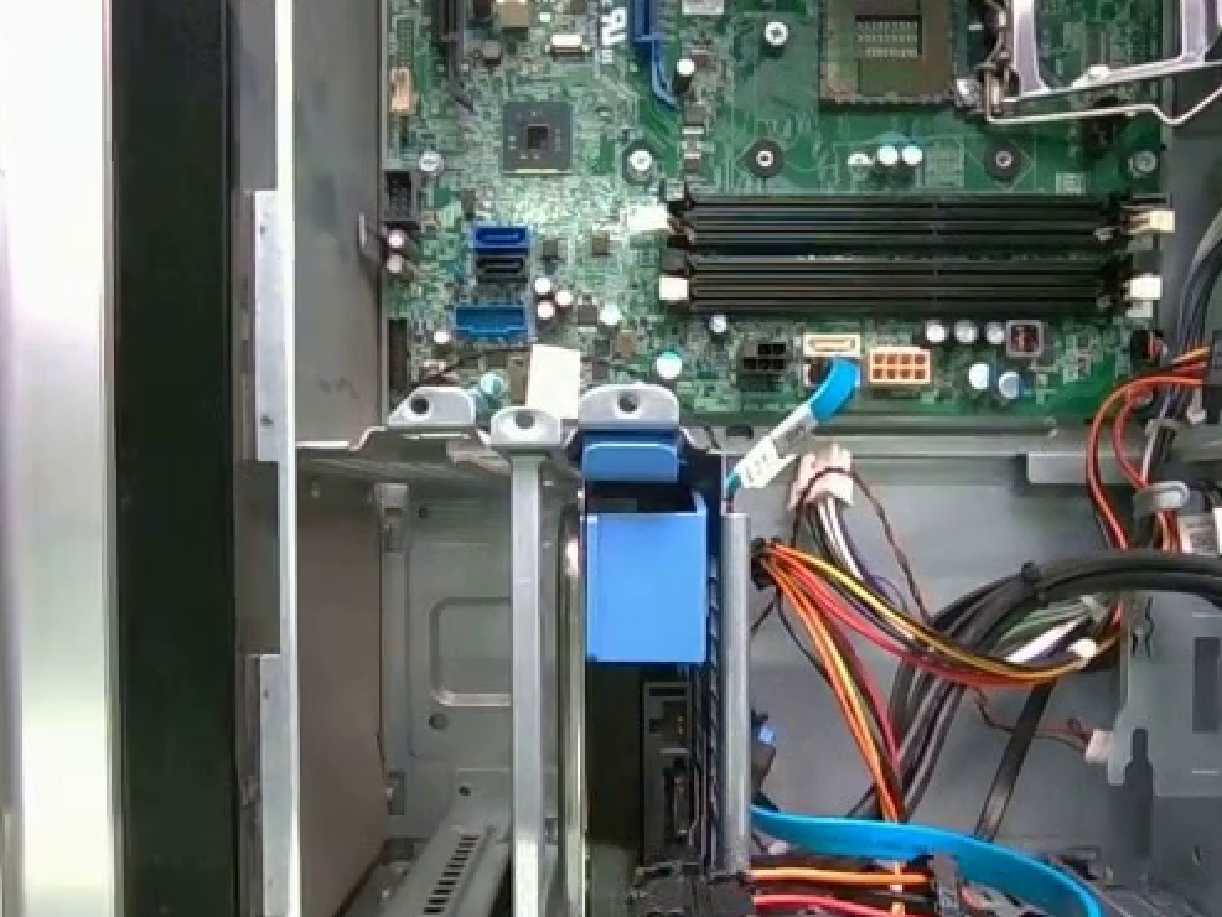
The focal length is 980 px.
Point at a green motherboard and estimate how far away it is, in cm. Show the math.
Pixel: (707, 167)
Edges: (387, 182), (1156, 182)
Span in the image = 1156 - 387 = 769 px
Physical span ~ 24.7 cm
Depth = focal length * physical span / span in the image = 980 * 24.7 / 769 = 31.5 cm
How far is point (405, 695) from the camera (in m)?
0.333
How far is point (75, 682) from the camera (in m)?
0.340
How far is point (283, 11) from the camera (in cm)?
16.3
